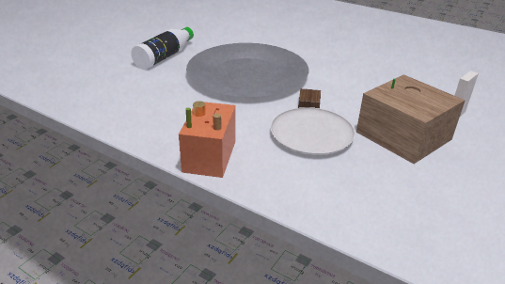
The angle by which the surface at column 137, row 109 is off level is 0 deg.
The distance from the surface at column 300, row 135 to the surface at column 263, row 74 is 23 cm.
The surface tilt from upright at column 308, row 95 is 90 deg.
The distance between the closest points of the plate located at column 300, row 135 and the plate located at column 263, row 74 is 5 cm.
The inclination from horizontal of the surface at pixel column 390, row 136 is 90 deg.
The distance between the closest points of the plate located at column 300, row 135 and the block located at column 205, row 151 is 6 cm.
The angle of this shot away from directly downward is 55 deg.
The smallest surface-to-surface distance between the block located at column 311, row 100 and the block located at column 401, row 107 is 8 cm.
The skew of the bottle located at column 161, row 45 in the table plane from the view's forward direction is 30 deg.
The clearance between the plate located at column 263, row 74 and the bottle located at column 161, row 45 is 5 cm.
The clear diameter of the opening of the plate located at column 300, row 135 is 14 cm.
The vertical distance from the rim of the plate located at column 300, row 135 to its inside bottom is 1 cm.
